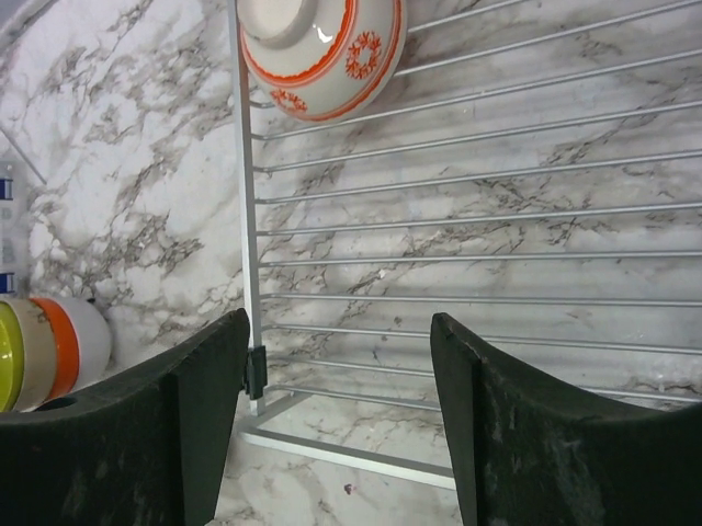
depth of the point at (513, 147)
The image puts the point at (513, 147) at a depth of 28 cm.
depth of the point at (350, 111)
The image puts the point at (350, 111) at a depth of 27 cm.
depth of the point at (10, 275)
The image puts the point at (10, 275) at a depth of 54 cm.
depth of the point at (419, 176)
The image puts the point at (419, 176) at a depth of 31 cm.
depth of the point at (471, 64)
The image puts the point at (471, 64) at a depth of 29 cm.
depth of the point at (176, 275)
The image puts the point at (176, 275) at a depth of 44 cm.
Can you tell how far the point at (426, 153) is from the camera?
In this image, the depth of the point at (426, 153) is roughly 31 cm.
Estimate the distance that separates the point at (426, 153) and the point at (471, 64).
The real-world distance between the point at (426, 153) and the point at (471, 64) is approximately 7 cm.
